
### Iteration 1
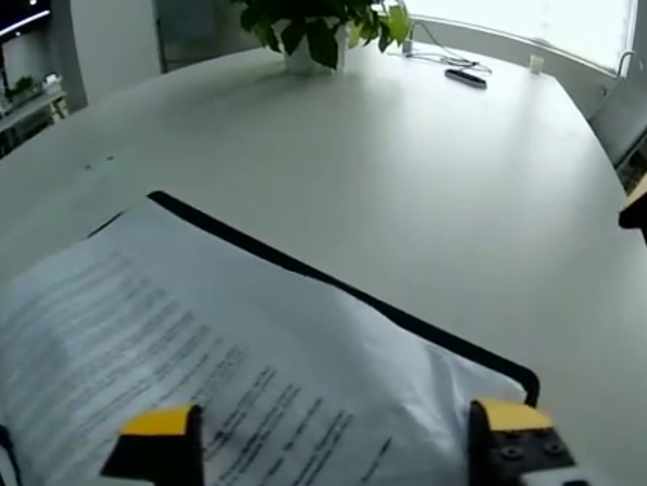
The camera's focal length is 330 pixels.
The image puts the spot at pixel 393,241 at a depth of 21.0 cm.
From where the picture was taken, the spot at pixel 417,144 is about 33.0 cm away.
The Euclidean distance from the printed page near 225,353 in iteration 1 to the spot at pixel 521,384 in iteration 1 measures 14.1 cm.

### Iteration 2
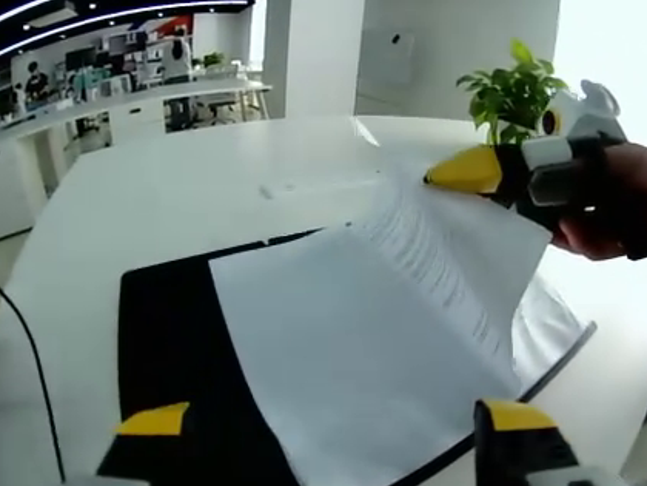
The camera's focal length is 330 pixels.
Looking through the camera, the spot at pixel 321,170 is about 63.2 cm away.
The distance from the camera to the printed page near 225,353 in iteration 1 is 13.7 cm.
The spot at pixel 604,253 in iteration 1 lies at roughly 19.6 cm from the camera.
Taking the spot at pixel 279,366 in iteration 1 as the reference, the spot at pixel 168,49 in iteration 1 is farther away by 254.0 cm.
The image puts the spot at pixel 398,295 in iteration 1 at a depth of 17.4 cm.
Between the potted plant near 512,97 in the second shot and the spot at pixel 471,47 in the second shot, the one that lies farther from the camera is the spot at pixel 471,47 in the second shot.
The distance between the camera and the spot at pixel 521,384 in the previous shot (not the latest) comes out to 12.4 cm.
